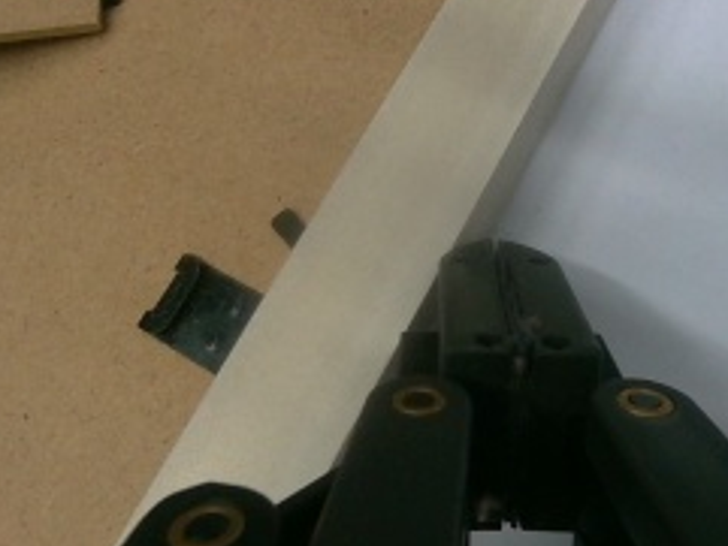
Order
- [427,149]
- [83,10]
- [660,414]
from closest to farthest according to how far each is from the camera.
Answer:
[660,414] < [427,149] < [83,10]

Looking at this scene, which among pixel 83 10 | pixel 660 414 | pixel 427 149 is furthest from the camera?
pixel 83 10

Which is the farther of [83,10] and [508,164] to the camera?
[83,10]

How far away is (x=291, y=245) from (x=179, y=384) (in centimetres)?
3.0

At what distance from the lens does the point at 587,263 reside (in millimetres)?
110

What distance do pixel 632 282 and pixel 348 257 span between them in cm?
5.2

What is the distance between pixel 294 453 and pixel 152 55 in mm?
84

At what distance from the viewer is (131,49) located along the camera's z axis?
0.424 ft

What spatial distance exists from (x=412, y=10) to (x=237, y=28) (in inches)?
1.31

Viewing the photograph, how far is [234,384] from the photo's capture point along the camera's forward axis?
8.6 cm

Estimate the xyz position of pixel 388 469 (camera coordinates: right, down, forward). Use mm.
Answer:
(2, 18, 61)

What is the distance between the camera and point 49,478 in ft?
0.353

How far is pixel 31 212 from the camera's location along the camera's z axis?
0.123 meters

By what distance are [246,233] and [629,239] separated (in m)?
0.065

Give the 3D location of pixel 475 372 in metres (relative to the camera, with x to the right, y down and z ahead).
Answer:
(0.013, 0.011, 0.073)

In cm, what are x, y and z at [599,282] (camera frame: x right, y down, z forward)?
(4.0, 0.2, 10.9)

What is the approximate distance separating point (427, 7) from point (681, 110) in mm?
50

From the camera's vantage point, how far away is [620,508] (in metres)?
0.061

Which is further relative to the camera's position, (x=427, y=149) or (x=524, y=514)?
(x=427, y=149)

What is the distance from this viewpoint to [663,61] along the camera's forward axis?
11.8 centimetres

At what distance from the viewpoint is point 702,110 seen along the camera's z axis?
0.114 m

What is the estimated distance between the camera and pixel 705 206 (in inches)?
4.27

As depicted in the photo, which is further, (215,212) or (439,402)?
(215,212)
